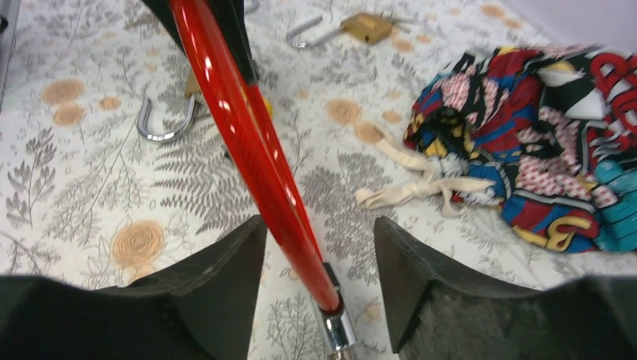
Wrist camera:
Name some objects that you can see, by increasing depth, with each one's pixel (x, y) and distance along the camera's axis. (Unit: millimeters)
colorful patterned cloth bag: [545, 138]; 291 mm
brass padlock: [369, 28]; 434 mm

